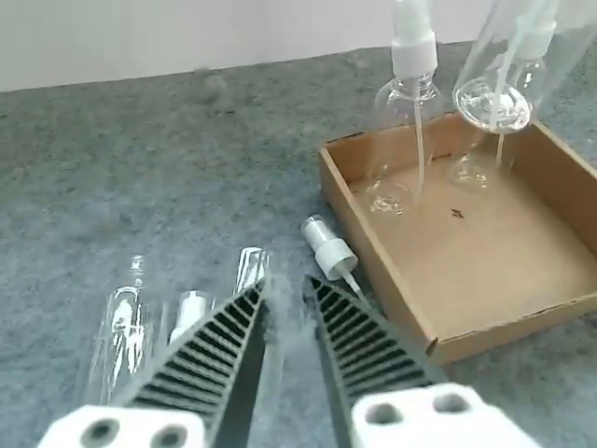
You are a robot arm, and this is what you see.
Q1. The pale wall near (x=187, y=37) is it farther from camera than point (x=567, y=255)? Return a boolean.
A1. True

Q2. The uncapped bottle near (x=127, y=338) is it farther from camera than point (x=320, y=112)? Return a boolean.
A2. False

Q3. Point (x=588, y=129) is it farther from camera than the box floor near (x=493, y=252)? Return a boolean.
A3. True

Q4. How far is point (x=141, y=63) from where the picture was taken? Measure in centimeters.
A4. Roughly 42.1 centimeters.

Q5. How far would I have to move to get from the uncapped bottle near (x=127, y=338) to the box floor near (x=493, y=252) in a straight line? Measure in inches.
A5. Roughly 9.3 inches.

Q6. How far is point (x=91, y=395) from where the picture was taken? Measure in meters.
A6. Roughly 0.229 meters.

